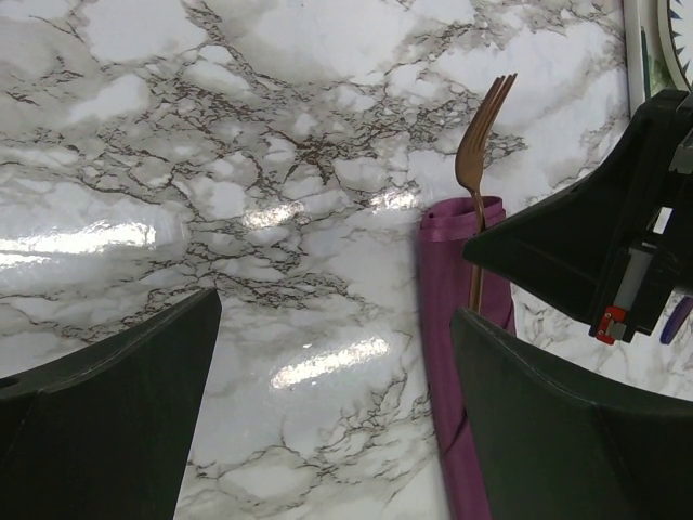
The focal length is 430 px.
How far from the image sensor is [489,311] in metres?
0.311

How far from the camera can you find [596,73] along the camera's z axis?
1.319 ft

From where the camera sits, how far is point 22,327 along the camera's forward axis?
0.195 metres

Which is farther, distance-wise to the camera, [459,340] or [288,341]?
[288,341]

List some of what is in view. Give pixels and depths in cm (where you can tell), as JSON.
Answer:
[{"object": "fork", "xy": [482, 140], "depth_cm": 22.8}, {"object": "case", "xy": [449, 356]}]

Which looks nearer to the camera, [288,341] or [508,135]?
[288,341]

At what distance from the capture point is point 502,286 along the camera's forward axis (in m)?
0.316

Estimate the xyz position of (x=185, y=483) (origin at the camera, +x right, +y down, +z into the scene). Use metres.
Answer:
(-0.089, 0.119, 0.228)

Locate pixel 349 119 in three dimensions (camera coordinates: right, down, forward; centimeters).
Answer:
(0.0, -9.5, 27.5)

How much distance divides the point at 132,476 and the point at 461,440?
25.4 cm

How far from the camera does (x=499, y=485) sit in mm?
102

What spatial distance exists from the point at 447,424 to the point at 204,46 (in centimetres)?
28.5

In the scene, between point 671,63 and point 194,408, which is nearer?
point 194,408

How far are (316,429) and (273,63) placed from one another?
225 mm

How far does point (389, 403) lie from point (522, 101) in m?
0.268

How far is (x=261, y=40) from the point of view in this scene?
24.8 cm

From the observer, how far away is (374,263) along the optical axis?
0.935 ft

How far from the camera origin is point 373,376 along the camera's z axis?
11.21 inches
